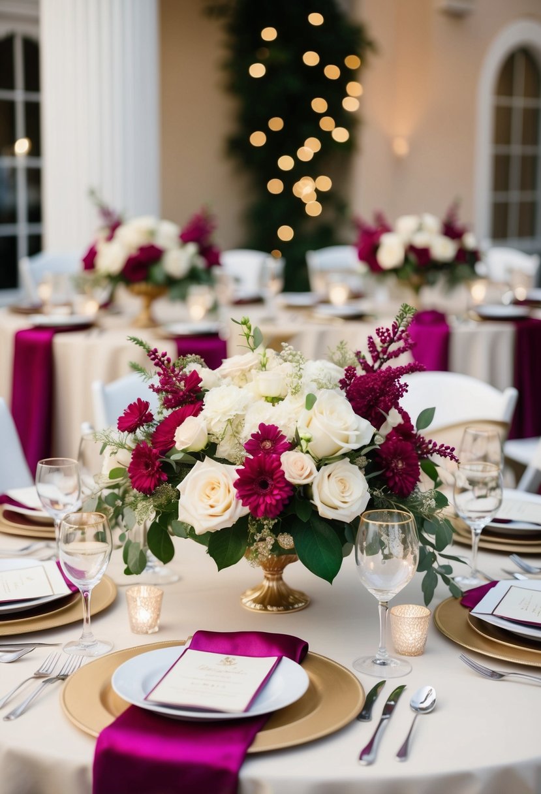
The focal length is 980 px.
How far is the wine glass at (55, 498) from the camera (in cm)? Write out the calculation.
Edge pixels: (51, 458), (56, 539)
Actual size across the line of sight ≈ 13.6 cm
Size in pixels = √((56 − 51)² + (539 − 458)²) = 81 px
Distance from the camera = focal length × actual size / size in pixels = 980 × 13.6 / 81 = 164.5 cm
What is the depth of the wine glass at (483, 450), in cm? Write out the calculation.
Edge pixels: (458, 452), (502, 453)
Actual size across the line of sight ≈ 8.1 cm
Size in pixels = √((502 − 458)² + (453 − 452)²) = 44 px
Distance from the camera = focal length × actual size / size in pixels = 980 × 8.1 / 44 = 180.4 cm
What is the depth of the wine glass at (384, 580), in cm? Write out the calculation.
Edge pixels: (387, 509), (384, 679)
Actual size across the line of sight ≈ 21.5 cm
Size in pixels = √((387 − 384)² + (679 − 509)²) = 170 px
Distance from the camera = focal length × actual size / size in pixels = 980 × 21.5 / 170 = 123.9 cm
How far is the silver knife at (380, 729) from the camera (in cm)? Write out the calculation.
Edge pixels: (397, 687), (364, 765)
Actual size across the line of sight ≈ 9.8 cm
Size in pixels = √((397 − 364)² + (765 − 687)²) = 85 px
Distance from the camera = focal length × actual size / size in pixels = 980 × 9.8 / 85 = 113.0 cm
